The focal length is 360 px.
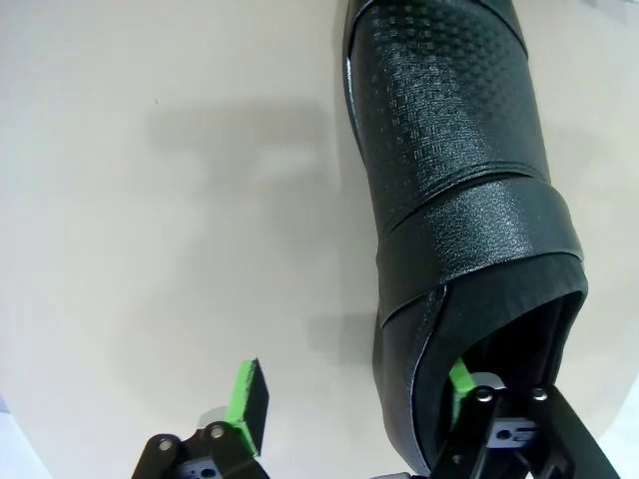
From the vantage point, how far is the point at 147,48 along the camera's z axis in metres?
0.133

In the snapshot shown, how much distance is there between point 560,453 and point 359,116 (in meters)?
0.129

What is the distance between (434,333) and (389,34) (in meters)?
0.100

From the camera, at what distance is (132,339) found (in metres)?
0.176

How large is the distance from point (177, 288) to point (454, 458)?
14.6 cm

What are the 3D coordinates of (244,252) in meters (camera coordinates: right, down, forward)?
(-0.036, 0.003, 0.170)

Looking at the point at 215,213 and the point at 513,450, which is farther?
the point at 215,213

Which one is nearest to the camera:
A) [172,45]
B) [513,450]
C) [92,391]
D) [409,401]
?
[513,450]

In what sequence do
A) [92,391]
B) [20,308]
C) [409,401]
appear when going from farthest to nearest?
[92,391]
[20,308]
[409,401]

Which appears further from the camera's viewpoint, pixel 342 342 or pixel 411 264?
pixel 342 342

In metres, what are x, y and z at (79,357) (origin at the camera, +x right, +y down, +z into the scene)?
(-0.144, 0.067, 0.175)

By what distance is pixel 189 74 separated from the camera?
0.140 m

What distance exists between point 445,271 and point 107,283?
0.527 ft

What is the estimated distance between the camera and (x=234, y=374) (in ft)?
0.627

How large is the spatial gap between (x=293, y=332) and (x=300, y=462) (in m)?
0.112

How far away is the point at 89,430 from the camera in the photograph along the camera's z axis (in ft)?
0.636

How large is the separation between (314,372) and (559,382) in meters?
0.213

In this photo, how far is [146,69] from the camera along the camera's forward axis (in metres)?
0.136

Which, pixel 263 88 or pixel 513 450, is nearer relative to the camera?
pixel 513 450

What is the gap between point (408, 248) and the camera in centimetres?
10.7

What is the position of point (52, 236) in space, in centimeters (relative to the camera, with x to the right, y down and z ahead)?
(-13.9, -0.5, 15.2)

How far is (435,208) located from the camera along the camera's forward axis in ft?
0.333

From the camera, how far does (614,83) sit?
0.166 meters
